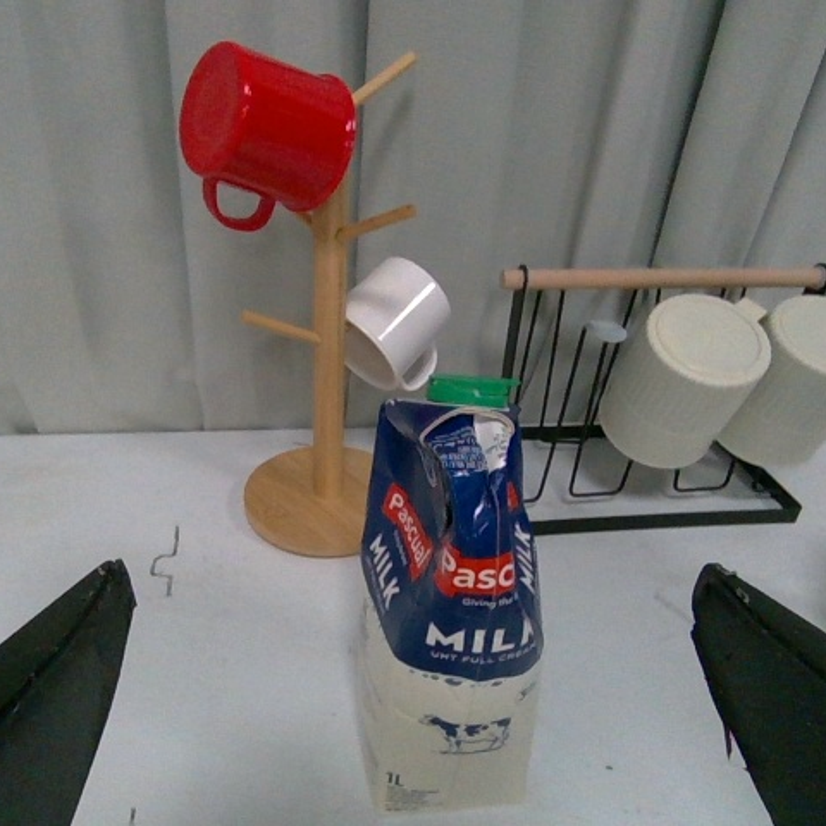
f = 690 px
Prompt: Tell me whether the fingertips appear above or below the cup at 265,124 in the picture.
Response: below

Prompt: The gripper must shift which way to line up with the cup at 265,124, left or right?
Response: left

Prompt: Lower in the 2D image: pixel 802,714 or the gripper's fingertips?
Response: pixel 802,714

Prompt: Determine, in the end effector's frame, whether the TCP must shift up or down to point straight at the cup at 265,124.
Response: up

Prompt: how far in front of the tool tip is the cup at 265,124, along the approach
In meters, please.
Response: 0.276

